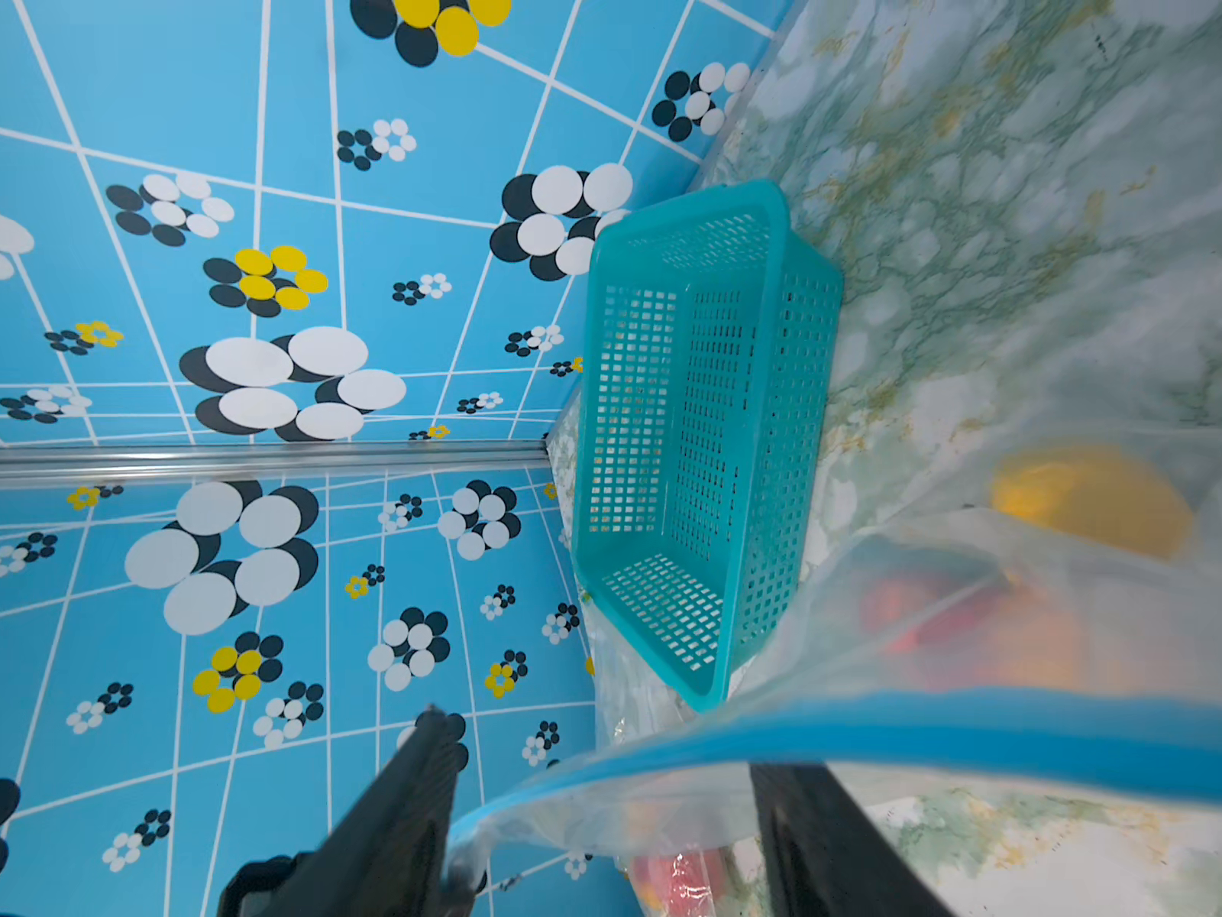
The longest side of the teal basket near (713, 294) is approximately 34cm.
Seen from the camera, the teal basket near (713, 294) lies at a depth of 51cm.
